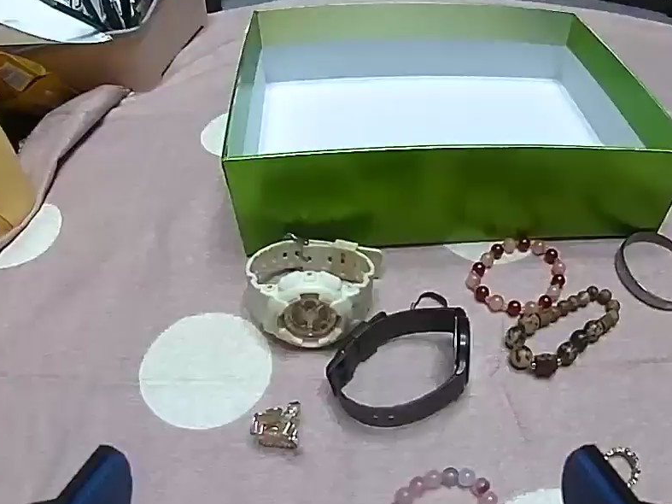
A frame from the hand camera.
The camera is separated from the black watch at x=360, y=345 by 10 in.
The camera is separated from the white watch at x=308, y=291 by 10 in.
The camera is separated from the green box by 15 in.
